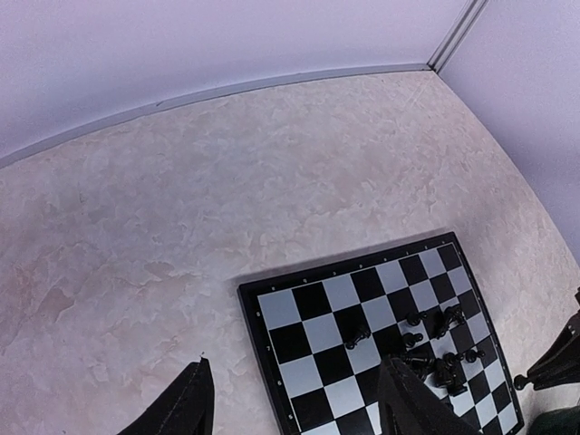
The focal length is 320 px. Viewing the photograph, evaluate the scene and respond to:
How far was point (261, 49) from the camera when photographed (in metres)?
0.43

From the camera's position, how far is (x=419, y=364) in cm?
27.0

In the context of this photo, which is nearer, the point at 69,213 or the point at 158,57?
the point at 69,213

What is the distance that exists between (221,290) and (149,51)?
0.29 meters

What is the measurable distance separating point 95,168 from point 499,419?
552 mm

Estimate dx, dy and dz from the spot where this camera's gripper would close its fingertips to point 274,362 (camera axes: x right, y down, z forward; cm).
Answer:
(-1.6, 7.2, 16.1)

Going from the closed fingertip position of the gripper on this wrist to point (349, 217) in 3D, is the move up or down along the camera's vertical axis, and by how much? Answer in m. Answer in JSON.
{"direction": "up", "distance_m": 0.051}

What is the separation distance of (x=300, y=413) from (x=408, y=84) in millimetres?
581

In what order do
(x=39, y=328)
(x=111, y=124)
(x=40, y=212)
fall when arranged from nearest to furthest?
(x=39, y=328) < (x=40, y=212) < (x=111, y=124)

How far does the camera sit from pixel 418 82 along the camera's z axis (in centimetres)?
58.0

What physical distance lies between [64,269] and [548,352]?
0.47 m

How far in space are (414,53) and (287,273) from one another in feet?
1.95

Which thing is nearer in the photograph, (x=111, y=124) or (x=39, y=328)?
(x=39, y=328)

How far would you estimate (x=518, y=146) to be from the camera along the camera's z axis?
0.58m

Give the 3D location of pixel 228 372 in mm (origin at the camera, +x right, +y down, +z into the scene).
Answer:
(-54, 135, 255)

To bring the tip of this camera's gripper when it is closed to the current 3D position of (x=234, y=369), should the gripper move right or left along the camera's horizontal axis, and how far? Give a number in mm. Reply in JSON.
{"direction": "left", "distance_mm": 51}

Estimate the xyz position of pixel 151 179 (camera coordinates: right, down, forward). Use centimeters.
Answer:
(-15.2, -4.2, 32.6)

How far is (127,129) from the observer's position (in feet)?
1.14

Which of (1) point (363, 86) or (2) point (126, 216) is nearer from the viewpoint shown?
(2) point (126, 216)

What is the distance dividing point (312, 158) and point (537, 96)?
53.5cm

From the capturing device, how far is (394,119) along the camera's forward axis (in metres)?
0.49

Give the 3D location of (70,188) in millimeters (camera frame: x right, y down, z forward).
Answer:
(-243, -32, 294)

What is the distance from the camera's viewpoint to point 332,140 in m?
0.42

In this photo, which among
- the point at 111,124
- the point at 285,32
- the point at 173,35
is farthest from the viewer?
the point at 285,32

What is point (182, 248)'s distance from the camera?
299mm

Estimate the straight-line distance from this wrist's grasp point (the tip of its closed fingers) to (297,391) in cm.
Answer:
18.1

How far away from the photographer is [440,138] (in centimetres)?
50.2
